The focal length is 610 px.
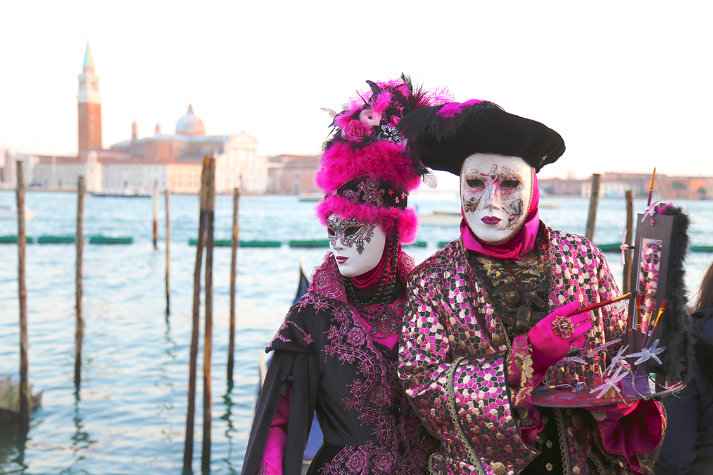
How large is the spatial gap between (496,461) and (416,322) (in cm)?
39

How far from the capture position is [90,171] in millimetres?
77125

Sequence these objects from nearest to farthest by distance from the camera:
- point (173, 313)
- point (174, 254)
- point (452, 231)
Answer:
point (173, 313) → point (174, 254) → point (452, 231)

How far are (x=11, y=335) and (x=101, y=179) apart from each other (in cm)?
7566

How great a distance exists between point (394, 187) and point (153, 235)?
21.7 meters

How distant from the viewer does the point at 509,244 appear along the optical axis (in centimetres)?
161

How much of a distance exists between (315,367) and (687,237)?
102 centimetres

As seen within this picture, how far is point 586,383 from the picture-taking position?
1.46 meters

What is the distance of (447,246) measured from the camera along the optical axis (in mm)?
1737

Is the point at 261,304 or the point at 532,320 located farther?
the point at 261,304

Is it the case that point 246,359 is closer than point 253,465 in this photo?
No

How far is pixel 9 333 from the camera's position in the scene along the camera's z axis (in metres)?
9.48

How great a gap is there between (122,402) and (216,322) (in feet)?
14.1

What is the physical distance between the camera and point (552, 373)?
150 cm

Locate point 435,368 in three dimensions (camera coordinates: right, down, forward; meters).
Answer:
(0.20, 0.33, 1.55)

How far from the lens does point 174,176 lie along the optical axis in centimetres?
7606

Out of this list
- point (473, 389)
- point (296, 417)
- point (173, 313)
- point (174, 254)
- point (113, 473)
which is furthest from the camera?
point (174, 254)

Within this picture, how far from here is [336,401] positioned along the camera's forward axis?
68.8 inches

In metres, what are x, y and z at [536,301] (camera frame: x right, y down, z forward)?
(0.46, 0.16, 1.54)

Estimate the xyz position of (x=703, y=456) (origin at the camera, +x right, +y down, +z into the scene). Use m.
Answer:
(1.12, 0.71, 1.96)

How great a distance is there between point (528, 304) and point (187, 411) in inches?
170

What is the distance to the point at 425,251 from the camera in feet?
70.6

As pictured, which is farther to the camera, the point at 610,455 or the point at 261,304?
the point at 261,304
